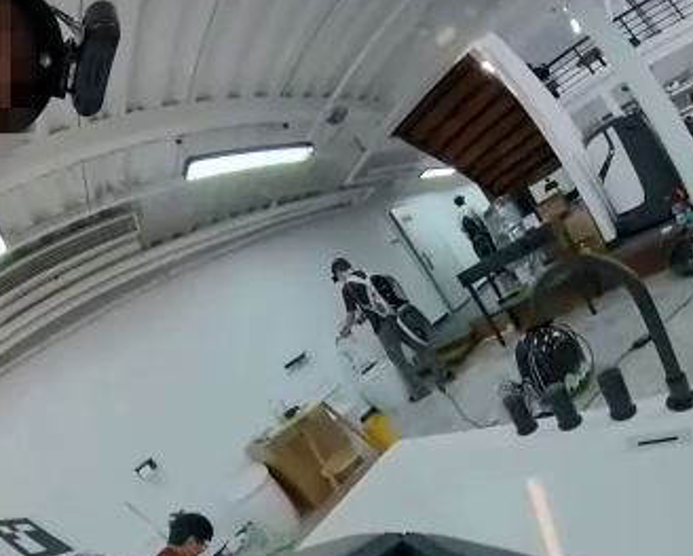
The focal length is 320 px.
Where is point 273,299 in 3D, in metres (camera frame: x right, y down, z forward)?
(-0.730, 0.195, 3.252)

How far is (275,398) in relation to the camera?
9.154 feet

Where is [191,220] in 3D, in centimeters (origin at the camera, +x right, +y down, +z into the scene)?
(-140.1, -55.8, 293.8)

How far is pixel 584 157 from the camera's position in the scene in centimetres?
246.5

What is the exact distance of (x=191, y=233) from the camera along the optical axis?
277.7cm

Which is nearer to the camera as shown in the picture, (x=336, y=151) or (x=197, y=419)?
(x=197, y=419)

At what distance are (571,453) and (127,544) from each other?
117.96 inches

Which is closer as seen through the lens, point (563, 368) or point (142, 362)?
point (563, 368)

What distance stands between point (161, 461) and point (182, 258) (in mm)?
1753

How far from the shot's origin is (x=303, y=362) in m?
3.069

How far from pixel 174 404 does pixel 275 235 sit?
78.17 inches

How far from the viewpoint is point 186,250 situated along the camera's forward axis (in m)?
2.735

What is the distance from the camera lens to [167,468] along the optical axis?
2.134m

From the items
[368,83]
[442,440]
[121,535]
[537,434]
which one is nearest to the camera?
[537,434]

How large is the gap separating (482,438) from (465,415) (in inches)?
59.84

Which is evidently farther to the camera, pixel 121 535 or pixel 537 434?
pixel 121 535

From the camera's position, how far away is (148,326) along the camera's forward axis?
261.8 centimetres

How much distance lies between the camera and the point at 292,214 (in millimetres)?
3529

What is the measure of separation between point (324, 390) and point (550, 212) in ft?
9.348

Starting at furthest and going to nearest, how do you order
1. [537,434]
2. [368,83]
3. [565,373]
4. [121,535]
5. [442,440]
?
[368,83] > [121,535] > [565,373] > [442,440] > [537,434]

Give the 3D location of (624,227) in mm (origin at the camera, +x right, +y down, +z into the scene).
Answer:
(2334, -604, 2230)

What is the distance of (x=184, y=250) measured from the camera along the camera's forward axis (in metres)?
2.719

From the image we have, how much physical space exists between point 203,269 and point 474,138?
10.491ft
